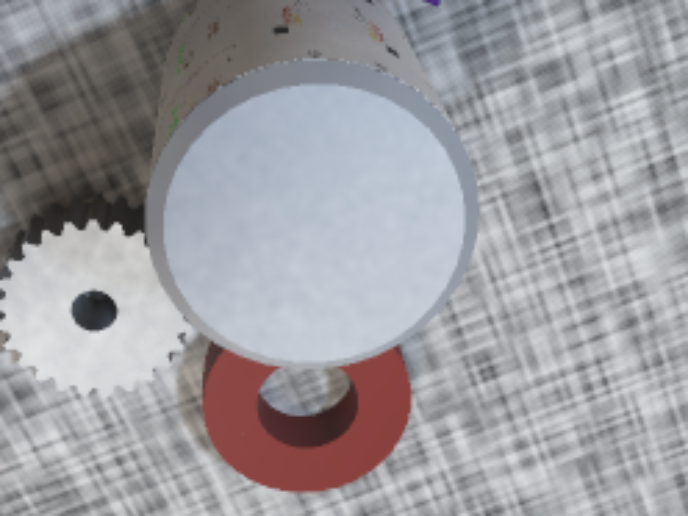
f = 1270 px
Let me know the depth of the can near (303, 173). Report lengths in meters. approx. 0.271 m
For this image, is the gear near (87, 323) less than 0.6 m away from the camera? Return a boolean. true
Of the surface at (348, 495) and the surface at (600, 6), is the latter farther from the camera? Return a boolean. false
Has the surface at (636, 231) got more than 0.7 m of space between it and the camera? Return a boolean. false
nearer the camera? the surface at (206, 195) or the surface at (106, 31) the surface at (206, 195)
